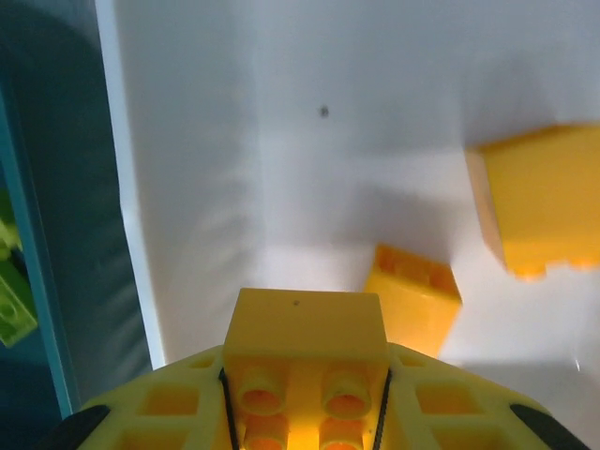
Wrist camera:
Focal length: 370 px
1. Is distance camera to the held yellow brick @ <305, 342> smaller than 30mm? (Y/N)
N
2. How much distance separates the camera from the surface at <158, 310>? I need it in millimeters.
108
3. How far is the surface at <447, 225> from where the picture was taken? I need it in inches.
5.6
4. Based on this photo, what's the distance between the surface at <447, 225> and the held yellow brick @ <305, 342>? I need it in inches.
3.8
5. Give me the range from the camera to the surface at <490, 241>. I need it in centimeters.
13.1
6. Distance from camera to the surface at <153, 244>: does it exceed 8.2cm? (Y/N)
Y
